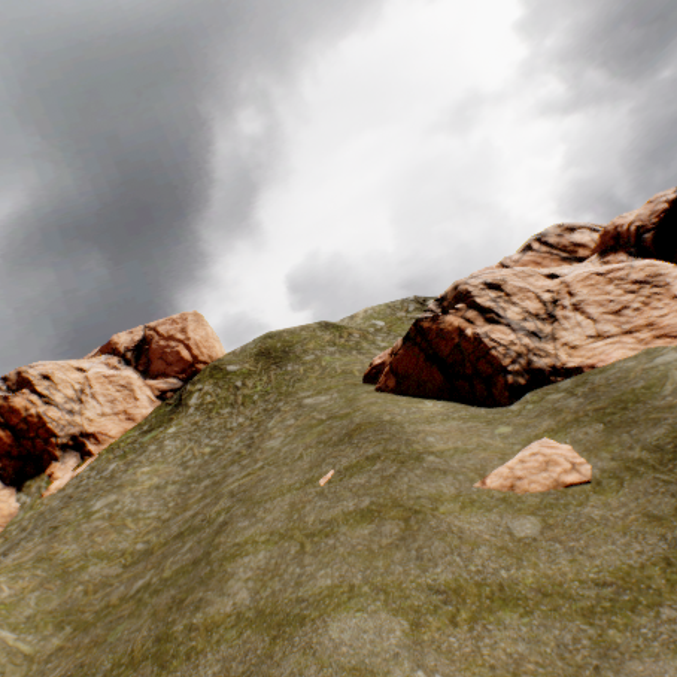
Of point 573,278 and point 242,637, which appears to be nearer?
point 242,637

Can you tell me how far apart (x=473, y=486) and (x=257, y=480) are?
10022mm

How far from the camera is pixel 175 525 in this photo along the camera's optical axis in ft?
69.5

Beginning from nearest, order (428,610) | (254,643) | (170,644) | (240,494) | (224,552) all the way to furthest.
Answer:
(428,610) → (254,643) → (170,644) → (224,552) → (240,494)

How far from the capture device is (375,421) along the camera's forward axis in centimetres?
2103

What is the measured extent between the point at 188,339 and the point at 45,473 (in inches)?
680

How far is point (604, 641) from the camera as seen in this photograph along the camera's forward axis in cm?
847

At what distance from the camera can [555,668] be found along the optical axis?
27.3 ft

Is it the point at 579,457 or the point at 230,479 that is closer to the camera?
the point at 579,457

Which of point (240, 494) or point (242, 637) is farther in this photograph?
point (240, 494)

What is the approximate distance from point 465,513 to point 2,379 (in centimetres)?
4555

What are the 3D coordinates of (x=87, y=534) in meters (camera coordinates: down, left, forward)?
(9.29, 11.99, 23.13)

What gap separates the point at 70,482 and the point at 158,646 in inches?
1135

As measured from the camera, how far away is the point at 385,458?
56.2 feet

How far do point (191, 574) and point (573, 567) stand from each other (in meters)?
10.9

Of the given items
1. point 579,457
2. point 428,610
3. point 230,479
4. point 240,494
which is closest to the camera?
point 428,610

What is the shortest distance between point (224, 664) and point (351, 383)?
828 inches

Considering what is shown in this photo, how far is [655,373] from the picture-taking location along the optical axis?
15.6 meters

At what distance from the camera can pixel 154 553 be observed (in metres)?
19.2

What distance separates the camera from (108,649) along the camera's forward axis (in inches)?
543

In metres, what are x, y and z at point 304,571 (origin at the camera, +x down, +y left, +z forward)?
(5.93, 0.88, 12.61)

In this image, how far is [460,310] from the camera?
2485cm

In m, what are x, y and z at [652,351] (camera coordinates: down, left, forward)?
(0.42, -11.11, 17.27)
